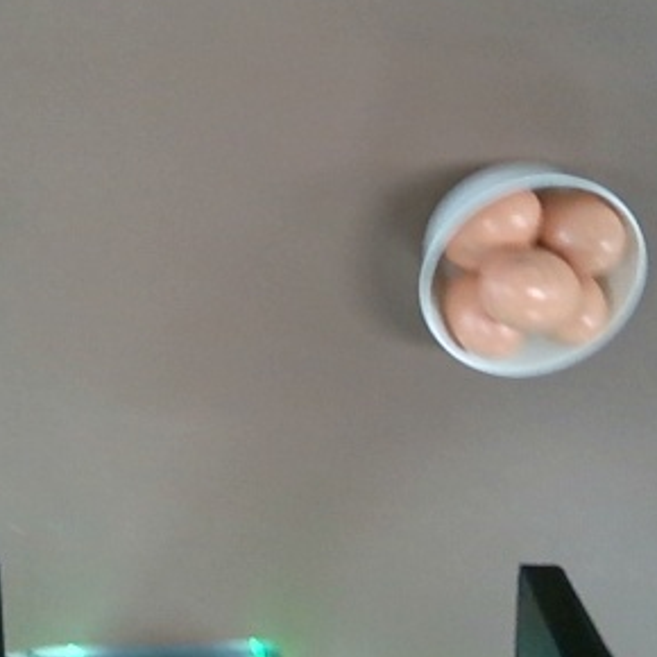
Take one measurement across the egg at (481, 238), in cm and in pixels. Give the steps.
Physical span ≈ 5.2 cm
Opposite edges: (448, 255), (541, 209)
Span in pixels = √((541 − 448)² + (255 − 209)²) = 104 px
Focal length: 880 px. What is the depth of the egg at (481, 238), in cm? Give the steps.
Depth = focal length × physical span ÷ span in pixels = 880 × 5.2 ÷ 104 = 44.0 cm
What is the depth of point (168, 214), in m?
0.465
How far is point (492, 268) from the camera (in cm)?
44.6
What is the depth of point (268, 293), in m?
0.497
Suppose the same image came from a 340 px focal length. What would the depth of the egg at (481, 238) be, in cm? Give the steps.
Depth = focal length × physical span ÷ span in pixels = 340 × 5.2 ÷ 104 = 17.0 cm
